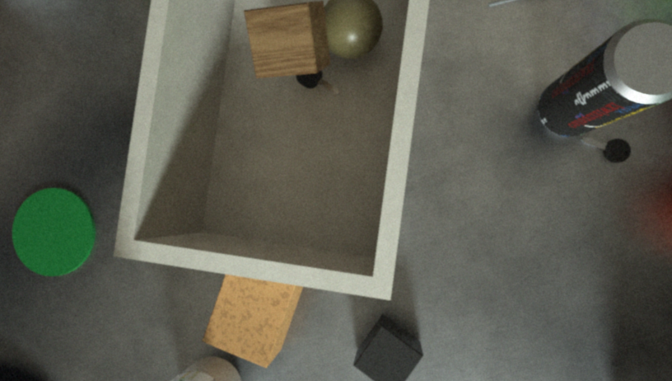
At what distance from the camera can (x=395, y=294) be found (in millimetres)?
414

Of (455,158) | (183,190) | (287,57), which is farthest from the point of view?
(455,158)

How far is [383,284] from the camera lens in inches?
11.71

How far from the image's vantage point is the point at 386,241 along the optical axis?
29.8 centimetres

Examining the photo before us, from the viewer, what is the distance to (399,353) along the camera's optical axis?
0.370 metres

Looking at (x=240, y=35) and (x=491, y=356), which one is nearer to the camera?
(x=491, y=356)

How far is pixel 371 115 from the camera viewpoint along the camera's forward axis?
421 mm

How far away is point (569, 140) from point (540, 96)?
4.8cm

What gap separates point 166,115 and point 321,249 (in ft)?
0.592

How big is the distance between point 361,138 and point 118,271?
0.277 metres

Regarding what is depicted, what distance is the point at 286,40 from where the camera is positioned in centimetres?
34.4

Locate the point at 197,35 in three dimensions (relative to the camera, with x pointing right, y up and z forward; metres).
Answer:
(-0.117, 0.130, 0.375)

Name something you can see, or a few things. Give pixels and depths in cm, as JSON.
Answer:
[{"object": "coaster", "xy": [53, 232], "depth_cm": 45.5}, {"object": "key", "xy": [611, 148], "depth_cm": 39.3}, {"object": "block", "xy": [388, 354], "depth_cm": 37.1}]

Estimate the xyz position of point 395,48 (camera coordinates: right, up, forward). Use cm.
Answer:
(5.6, 13.4, 42.1)

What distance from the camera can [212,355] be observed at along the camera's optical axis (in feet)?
1.420

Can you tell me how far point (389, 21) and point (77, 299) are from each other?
415mm

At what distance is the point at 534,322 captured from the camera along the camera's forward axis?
39.8 cm

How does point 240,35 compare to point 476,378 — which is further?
point 240,35
